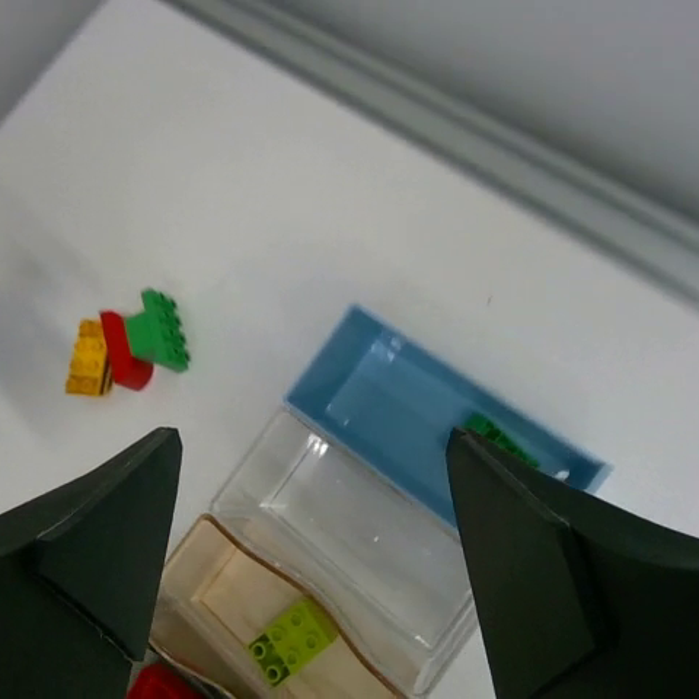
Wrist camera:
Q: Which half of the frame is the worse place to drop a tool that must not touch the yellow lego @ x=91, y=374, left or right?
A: Left.
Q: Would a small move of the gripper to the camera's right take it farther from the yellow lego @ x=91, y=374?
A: Yes.
